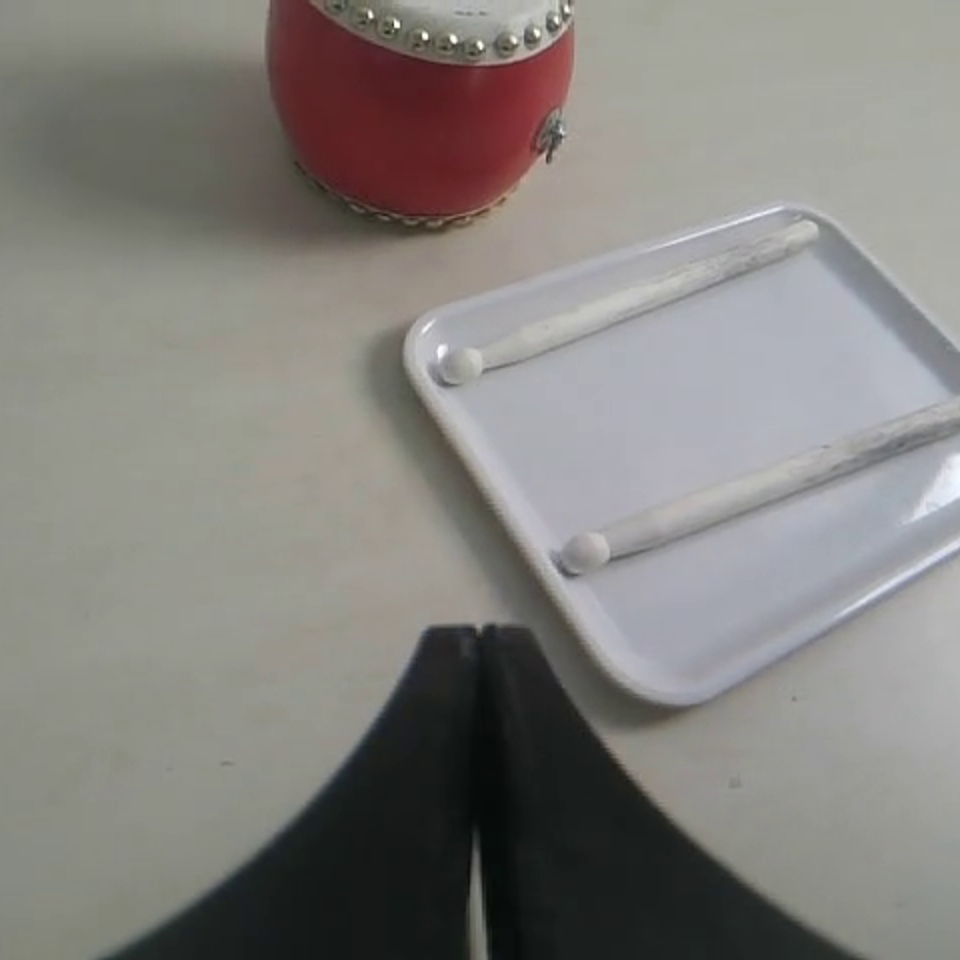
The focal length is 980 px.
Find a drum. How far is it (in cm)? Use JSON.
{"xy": [417, 109], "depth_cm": 40.3}
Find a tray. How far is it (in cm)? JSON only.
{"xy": [805, 351], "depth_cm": 47.1}
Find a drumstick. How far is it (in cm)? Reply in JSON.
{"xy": [697, 511], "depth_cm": 40.2}
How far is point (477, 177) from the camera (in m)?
0.442
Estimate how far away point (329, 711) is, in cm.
32.9
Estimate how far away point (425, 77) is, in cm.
39.3
